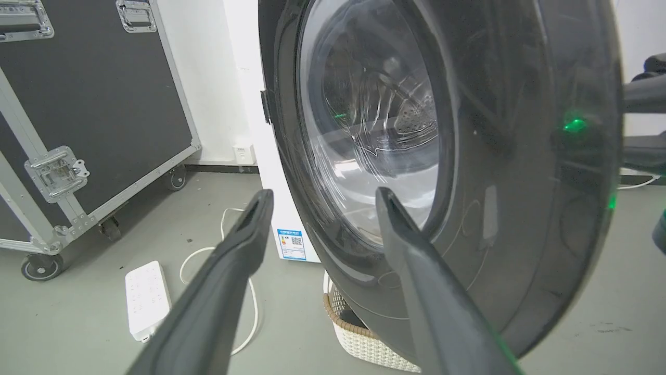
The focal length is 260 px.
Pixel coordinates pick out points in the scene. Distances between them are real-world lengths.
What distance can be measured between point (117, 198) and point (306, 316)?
767 mm

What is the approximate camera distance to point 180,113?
3.644 ft

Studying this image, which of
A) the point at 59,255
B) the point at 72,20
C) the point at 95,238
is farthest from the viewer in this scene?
the point at 95,238

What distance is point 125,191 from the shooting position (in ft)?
2.872

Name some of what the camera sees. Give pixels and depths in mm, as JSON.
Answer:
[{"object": "black wheeled flight case", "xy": [88, 104], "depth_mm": 742}]

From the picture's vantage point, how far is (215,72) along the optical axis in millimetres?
1054

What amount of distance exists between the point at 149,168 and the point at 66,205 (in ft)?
1.018

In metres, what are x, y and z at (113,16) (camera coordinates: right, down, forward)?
(-0.717, -0.542, 0.790)

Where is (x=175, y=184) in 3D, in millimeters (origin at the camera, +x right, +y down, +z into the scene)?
(-734, 16, 1185)

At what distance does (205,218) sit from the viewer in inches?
38.66

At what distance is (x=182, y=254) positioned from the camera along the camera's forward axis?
82.2 centimetres

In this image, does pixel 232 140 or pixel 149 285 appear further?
pixel 232 140

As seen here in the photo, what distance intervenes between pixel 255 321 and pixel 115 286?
0.483 meters

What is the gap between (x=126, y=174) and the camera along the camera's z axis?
0.882 m

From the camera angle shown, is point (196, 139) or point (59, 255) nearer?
point (59, 255)

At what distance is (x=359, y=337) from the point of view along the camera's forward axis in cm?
42.7

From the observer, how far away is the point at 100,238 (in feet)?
3.068

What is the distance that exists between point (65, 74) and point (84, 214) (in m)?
0.409
